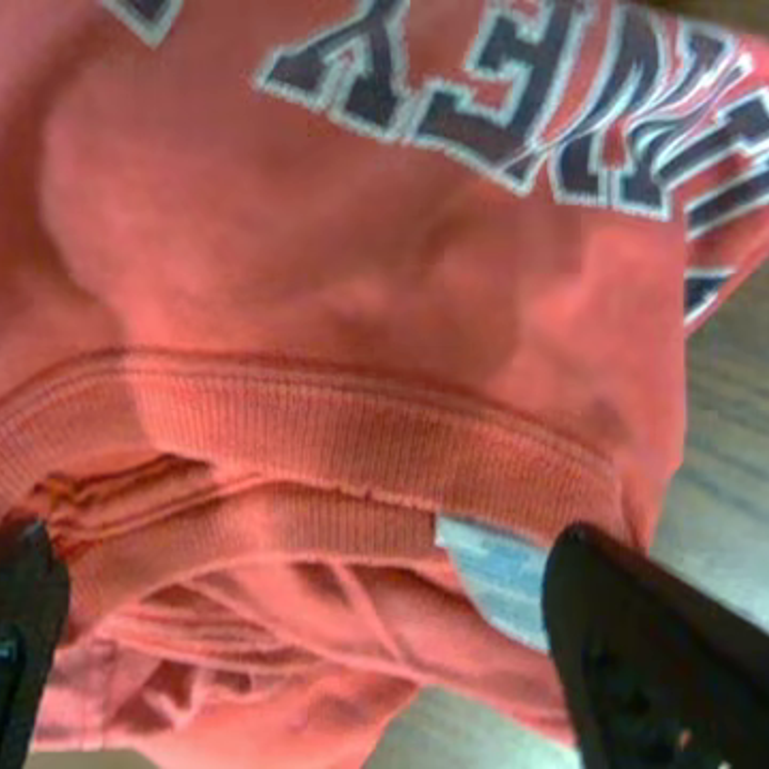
Prompt: The distance from the gripper fingertips to the red cloth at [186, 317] is what?
A: 6 centimetres
B: 2 centimetres
C: 3 centimetres
Response: A

